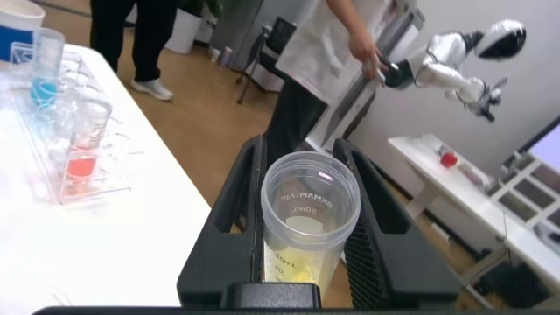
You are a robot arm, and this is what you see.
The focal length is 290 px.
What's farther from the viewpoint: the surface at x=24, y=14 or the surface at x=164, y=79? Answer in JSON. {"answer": "surface at x=164, y=79"}
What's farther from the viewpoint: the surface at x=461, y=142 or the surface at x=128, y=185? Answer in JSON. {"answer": "surface at x=461, y=142"}
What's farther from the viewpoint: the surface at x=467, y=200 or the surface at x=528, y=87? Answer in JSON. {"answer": "surface at x=528, y=87"}
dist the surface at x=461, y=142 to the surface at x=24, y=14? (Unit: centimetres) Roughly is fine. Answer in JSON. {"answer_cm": 305}
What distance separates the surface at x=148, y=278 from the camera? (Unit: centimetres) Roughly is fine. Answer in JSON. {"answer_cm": 30}
